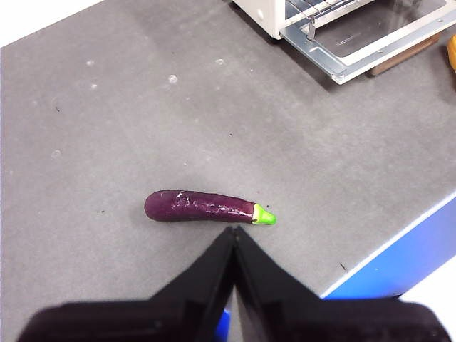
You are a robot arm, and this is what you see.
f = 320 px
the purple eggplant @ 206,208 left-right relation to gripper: Left
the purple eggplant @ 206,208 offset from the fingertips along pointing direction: 25.2cm
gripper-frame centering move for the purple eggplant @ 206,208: Left by 3.4cm, down by 11.1cm
